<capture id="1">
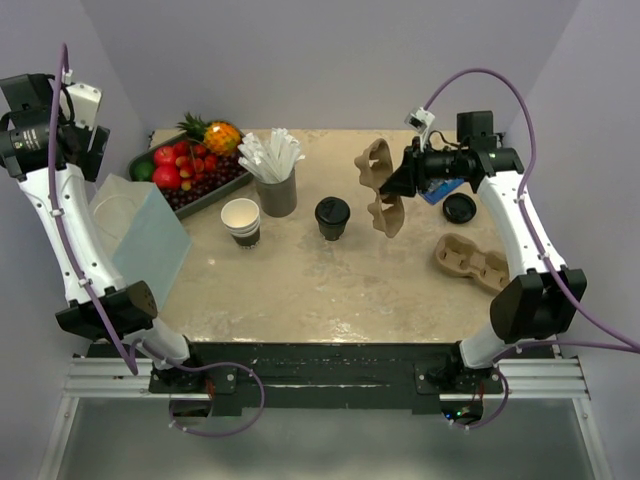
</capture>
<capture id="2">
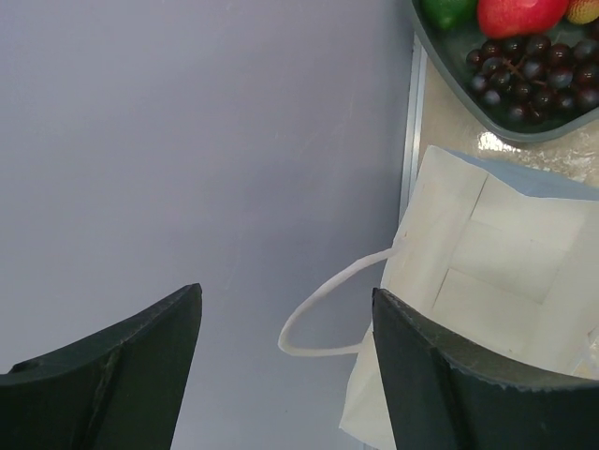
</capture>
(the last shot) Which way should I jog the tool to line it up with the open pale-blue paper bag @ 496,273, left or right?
The open pale-blue paper bag @ 496,273 lies to the gripper's right.
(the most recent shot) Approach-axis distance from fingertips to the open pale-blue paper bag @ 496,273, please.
For the fingertips to be even with the open pale-blue paper bag @ 496,273, the arm must advance 173 millimetres.
